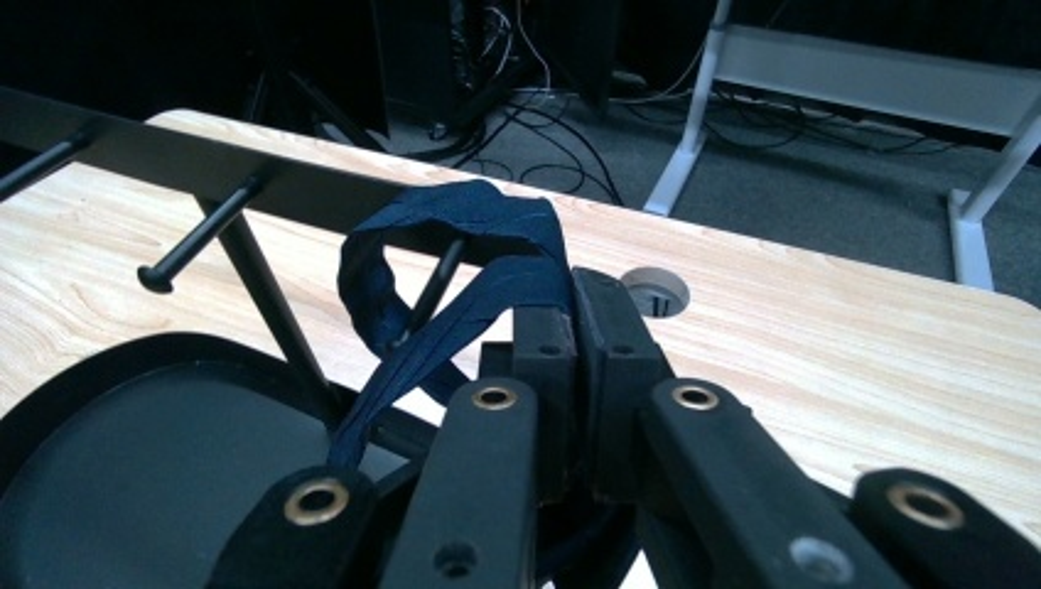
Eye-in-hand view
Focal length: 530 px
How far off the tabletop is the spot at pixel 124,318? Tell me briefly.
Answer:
The spot at pixel 124,318 is 0.000 m above the tabletop.
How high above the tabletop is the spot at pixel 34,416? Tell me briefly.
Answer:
The spot at pixel 34,416 is 0.019 m above the tabletop.
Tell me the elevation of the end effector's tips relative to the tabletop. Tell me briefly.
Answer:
The tool tip's height over the tabletop is 0.182 m.
